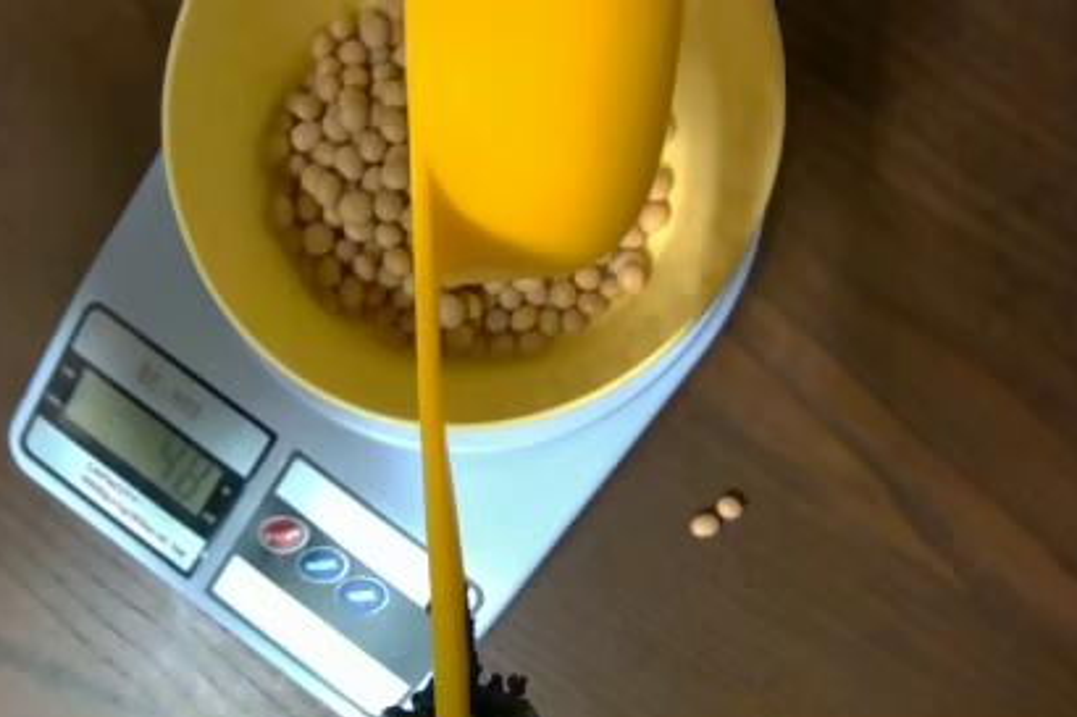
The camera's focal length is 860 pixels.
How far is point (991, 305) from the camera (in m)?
0.227
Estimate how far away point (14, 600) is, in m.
0.285
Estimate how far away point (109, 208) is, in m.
0.262
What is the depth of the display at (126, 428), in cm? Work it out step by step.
Real size ≈ 5.1 cm
Opposite edges: (74, 389), (210, 493)
Size in pixels = √((210 − 74)² + (493 − 389)²) = 171 px
Distance from the camera = focal length × real size / size in pixels = 860 × 5.1 / 171 = 25.6 cm
